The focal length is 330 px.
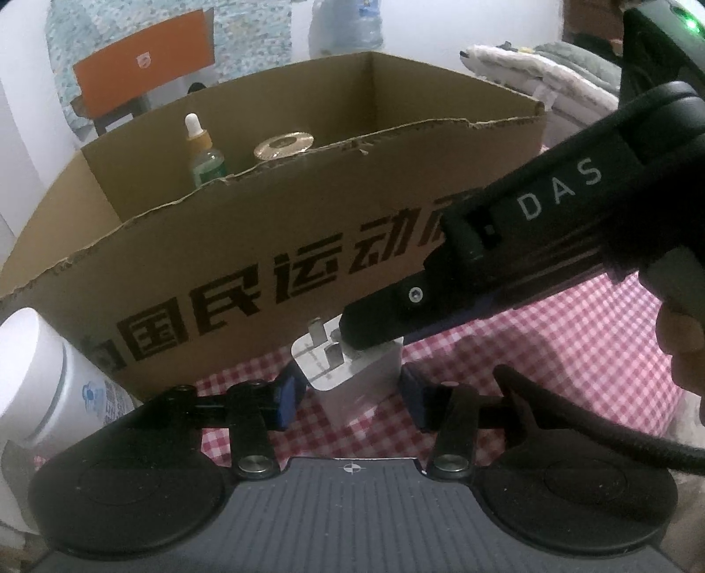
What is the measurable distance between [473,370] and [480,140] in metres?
0.12

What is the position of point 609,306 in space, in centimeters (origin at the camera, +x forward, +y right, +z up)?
(18.6, 18.7, -1.4)

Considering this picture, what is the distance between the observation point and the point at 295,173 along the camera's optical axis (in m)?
0.10

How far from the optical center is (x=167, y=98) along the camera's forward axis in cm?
73.0

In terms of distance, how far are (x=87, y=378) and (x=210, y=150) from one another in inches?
7.53

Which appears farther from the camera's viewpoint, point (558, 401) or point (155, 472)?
point (558, 401)

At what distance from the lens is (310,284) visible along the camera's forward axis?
142 mm

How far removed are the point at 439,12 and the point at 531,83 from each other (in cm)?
149.9

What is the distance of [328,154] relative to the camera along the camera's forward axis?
9.8cm

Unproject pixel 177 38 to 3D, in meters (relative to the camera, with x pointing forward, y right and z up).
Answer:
(0.614, -0.491, 0.693)

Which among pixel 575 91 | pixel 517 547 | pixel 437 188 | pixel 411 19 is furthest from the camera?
pixel 411 19

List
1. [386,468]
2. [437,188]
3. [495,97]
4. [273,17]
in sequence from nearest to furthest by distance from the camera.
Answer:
1. [386,468]
2. [437,188]
3. [495,97]
4. [273,17]

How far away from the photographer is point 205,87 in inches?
30.89

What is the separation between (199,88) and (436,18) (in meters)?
1.50

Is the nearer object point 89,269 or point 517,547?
point 517,547

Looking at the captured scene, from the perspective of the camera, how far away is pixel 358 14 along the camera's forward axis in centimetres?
112.4

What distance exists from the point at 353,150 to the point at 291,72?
0.21m

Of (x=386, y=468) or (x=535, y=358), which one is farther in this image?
(x=535, y=358)

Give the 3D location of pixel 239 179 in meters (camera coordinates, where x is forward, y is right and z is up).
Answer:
(0.090, -0.034, 0.032)

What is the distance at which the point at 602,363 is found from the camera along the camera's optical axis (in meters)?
0.16

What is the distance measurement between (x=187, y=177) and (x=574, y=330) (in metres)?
0.34

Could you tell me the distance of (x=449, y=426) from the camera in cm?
7.6

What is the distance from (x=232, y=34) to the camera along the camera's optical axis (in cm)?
111.4
